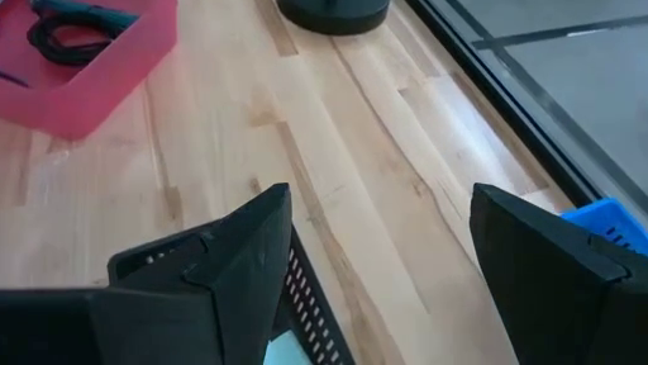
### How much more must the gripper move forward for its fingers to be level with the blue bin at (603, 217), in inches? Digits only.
8

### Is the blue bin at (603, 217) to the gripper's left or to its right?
right

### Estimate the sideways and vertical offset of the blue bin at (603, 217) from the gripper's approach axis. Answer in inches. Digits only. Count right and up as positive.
[8, -5]

